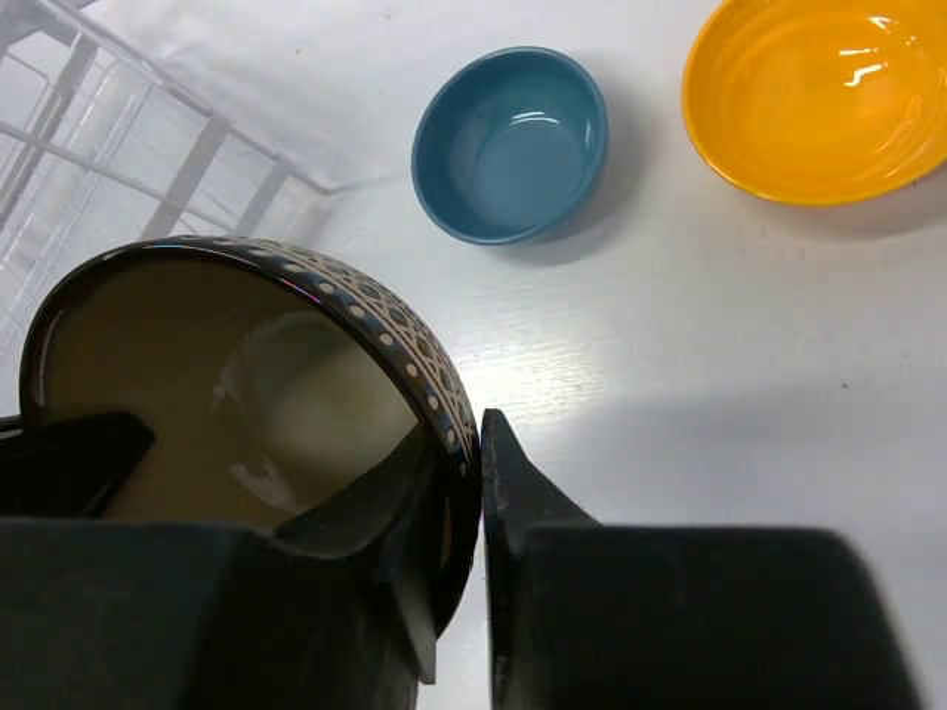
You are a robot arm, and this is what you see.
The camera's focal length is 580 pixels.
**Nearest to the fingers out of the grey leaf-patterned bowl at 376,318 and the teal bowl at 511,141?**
grey leaf-patterned bowl

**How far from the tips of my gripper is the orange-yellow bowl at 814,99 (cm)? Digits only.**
26.8

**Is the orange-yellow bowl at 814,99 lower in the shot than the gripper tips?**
no

